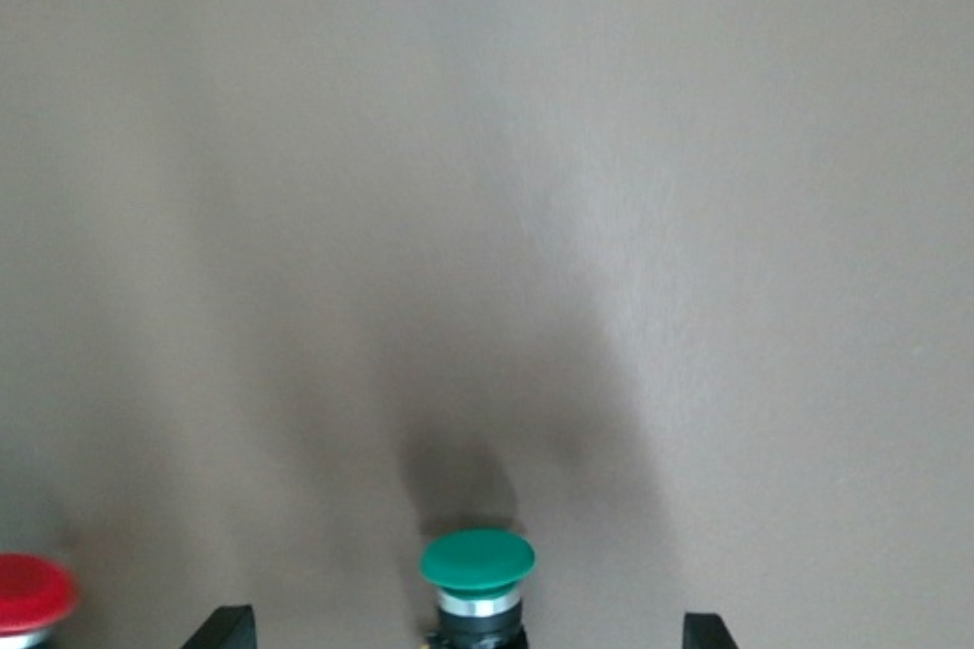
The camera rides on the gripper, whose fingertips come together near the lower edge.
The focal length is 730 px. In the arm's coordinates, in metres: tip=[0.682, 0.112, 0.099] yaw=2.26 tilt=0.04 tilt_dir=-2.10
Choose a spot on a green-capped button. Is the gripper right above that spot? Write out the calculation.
Green-capped button: at (471, 561)
Where the gripper would land: (496, 511)
Error right in the picture ≈ -0.007 m
Error up in the picture ≈ -0.011 m
Picture right, in the arm's axes = (cos(yaw), sin(yaw)) = (cos(2.26), sin(2.26)) = (-0.636, 0.772)
Picture up, in the arm's axes = (-sin(yaw), cos(yaw)) = (-0.772, -0.636)
Move = error right × picture right + error up × picture up = -0.007 × (-0.636, 0.772) + (-0.011) × (-0.772, -0.636) = (0.013, 0.002) m
New position = tip + move = (0.682, 0.112) + (0.013, 0.002) = (0.695, 0.114) m
Length of the move = √(0.013² + 0.002²) = 0.013 m
Lined up (within 0.02 m)? 0.013 < 0.02, so yes
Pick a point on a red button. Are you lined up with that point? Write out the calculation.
Red button: at (4, 593)
Where the gripper would land: (496, 511)
Error right in the picture ≈ -0.164 m
Error up in the picture ≈ -0.019 m
Picture right, in the arm's axes = (cos(yaw), sin(yaw)) = (cos(2.26), sin(2.26)) = (-0.636, 0.772)
Picture up, in the arm's axes = (-sin(yaw), cos(yaw)) = (-0.772, -0.636)
Move = error right × picture right + error up × picture up = -0.164 × (-0.636, 0.772) + (-0.019) × (-0.772, -0.636) = (0.119, -0.115) m
New position = tip + move = (0.682, 0.112) + (0.119, -0.115) = (0.801, -0.003) m
Length of the move = √(0.119² + (-0.115)²) = 0.165 m
Lined up (within 0.02 m)? 0.165 ≥ 0.02, so no
